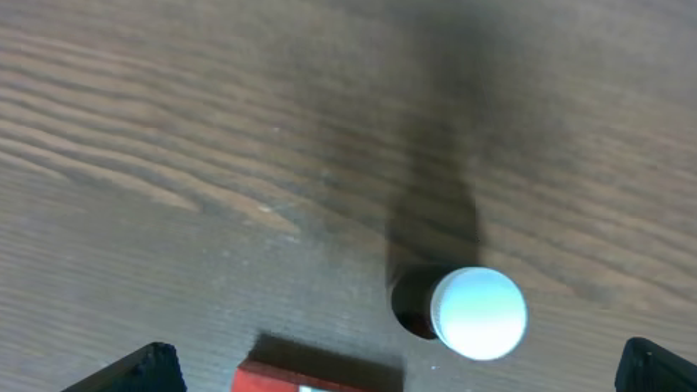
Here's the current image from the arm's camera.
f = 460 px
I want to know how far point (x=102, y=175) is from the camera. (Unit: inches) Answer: 10.8 inches
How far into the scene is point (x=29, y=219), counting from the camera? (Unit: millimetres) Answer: 270 millimetres
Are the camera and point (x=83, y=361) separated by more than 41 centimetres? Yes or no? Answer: no
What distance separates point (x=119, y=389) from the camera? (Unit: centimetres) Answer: 7.8 centimetres
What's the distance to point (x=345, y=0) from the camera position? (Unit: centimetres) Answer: 29.0 centimetres
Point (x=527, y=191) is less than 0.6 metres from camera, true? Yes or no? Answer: yes
